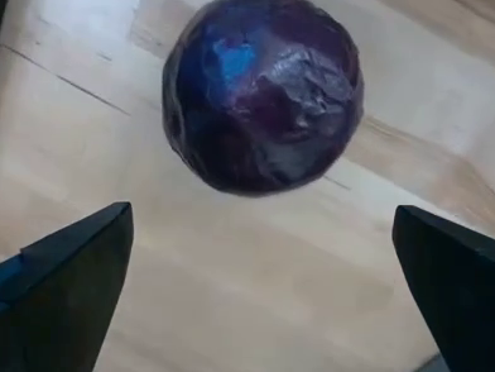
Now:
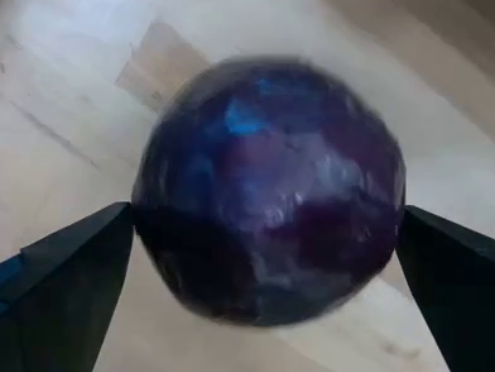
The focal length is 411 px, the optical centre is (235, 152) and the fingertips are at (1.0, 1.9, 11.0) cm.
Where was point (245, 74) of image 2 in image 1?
[216, 6]
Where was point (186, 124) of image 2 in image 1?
[180, 52]
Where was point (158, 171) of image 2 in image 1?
[169, 91]
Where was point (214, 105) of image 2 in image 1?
[197, 34]
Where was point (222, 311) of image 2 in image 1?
[236, 182]
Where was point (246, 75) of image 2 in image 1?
[217, 7]
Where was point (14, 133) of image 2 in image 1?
[55, 94]
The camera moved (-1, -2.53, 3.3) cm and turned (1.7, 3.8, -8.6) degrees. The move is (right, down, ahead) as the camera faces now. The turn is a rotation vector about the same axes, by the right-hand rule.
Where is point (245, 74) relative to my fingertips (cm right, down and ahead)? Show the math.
In image 1: (216, 6)
Lens distortion: small
Corrected for the turn = (216, 6) rotated by (-1.7, -3.8, 8.6) degrees = (210, 16)
Shift in y = 16 − 74 = -58 px
Pixels from centre = 16 − 152 = -136 px
Depth = (focal length × move down − pixels from centre × move ahead) ÷ shift = (411 × (-2.53) − (-136) × 3.3) ÷ (-58) = (-1039.83 − (-448.8)) ÷ (-58) = -591.03 ÷ (-58) = 10.2 cm
Right of the camera = (x − centre x) × depth ÷ focal length = (245 − 235) × 10.2 ÷ 411 = 0.2 cm
Down from the camera = (y − centre y) × depth ÷ focal length = (74 − 152) × 10.2 ÷ 411 = -1.9 cm
Offset = (right, down, depth) − fingertips = (0.2, -1.9, 10.2) − (1.0, 1.9, 11.0) = (-0.8, -3.8, -0.8) cm
Between the fingers? no
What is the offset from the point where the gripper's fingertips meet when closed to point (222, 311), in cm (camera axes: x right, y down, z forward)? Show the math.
In image 1: (236, 182)
Lens distortion: small
Corrected for the turn = (236, 182) rotated by (-1.7, -3.8, 8.6) degrees = (203, 192)
Shift in y = 192 − 311 = -119 px
Pixels from centre = 192 − 152 = 40 px
Depth = (focal length × move down − pixels from centre × move ahead) ÷ shift = (411 × (-2.53) − 40 × 3.3) ÷ (-119) = (-1039.83 − 132) ÷ (-119) = -1171.83 ÷ (-119) = 9.8 cm
Right of the camera = (x − centre x) × depth ÷ focal length = (222 − 235) × 9.8 ÷ 411 = -0.3 cm
Down from the camera = (y − centre y) × depth ÷ focal length = (311 − 152) × 9.8 ÷ 411 = 3.8 cm
Offset = (right, down, depth) − fingertips = (-0.3, 3.8, 9.8) − (1.0, 1.9, 11.0) = (-1.3, 1.9, -1.2) cm
Between the fingers? maybe
